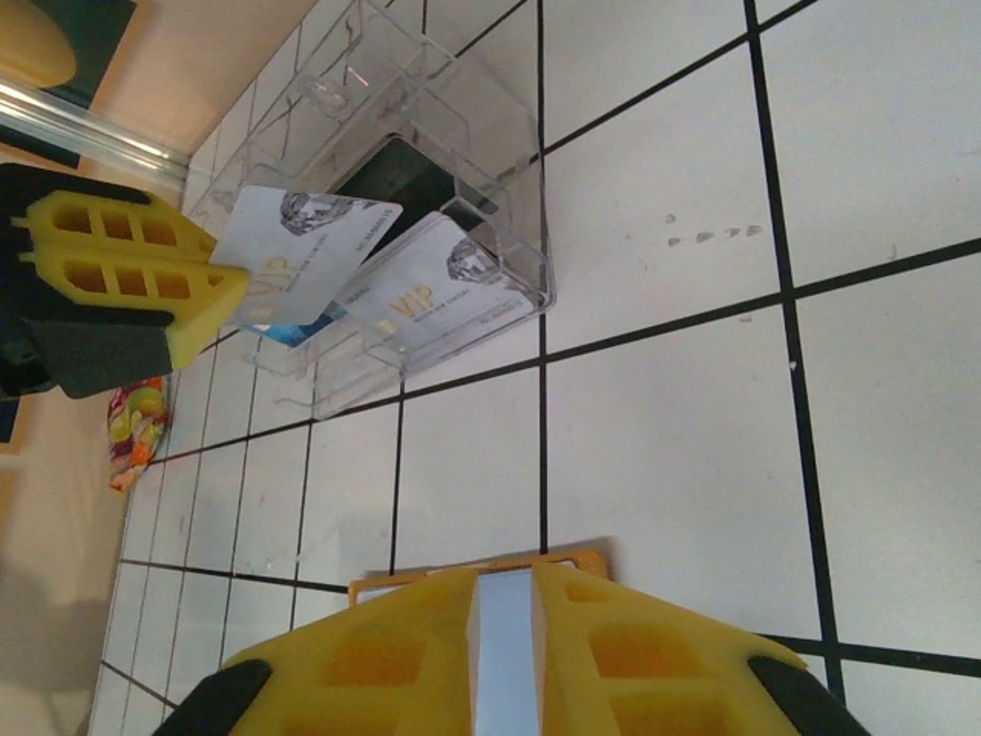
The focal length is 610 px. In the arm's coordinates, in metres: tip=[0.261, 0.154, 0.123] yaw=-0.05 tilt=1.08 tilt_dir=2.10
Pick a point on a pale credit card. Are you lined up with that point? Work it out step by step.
Pale credit card: pixel (301, 244)
Going straight down, the gripper lands at: (796, 598)
Gap right in the image ≈ -0.101 m
Gap up in the image ≈ 0.116 m
Image right, in the arm's axes = (cos(yaw), sin(yaw)) = (cos(-0.05), sin(-0.05)) = (0.999, -0.050)
Image up, in the arm's axes = (-sin(yaw), cos(yaw)) = (0.050, 0.999)
Move = gap right × image right + gap up × image up = -0.101 × (0.999, -0.050) + 0.116 × (0.050, 0.999) = (-0.095, 0.121) m
New position = tip + move = (0.261, 0.154) + (-0.095, 0.121) = (0.166, 0.275) m
Length of the move = √((-0.095)² + 0.121²) = 0.154 m
Lined up (within 0.02 m)? 0.154 ≥ 0.02, so no
